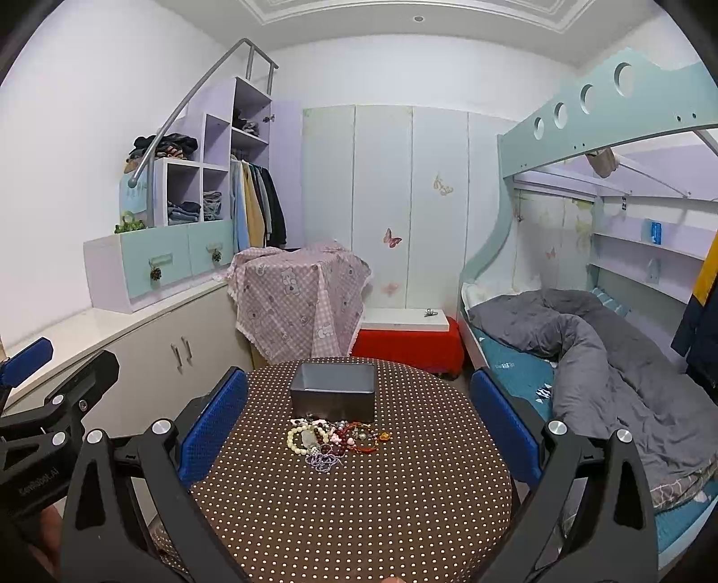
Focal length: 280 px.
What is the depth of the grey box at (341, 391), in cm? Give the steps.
Real size: about 14.0 cm
Endpoints: (289, 388), (375, 393)
Size in pixels = sqrt((375 - 289)^2 + (393 - 388)^2) = 86 px
Distance from the camera = focal length * real size / size in pixels = 280 * 14.0 / 86 = 45.6 cm
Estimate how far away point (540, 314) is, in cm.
127.4
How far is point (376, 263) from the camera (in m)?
1.906
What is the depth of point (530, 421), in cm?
6.8
